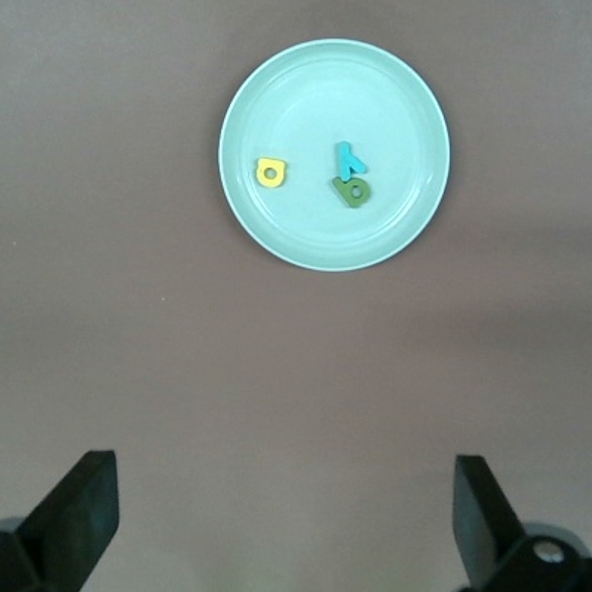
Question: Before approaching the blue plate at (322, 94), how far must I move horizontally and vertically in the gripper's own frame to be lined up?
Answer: Right 0.009 m, then up 0.163 m.

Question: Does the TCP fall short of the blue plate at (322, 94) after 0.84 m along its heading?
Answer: No.

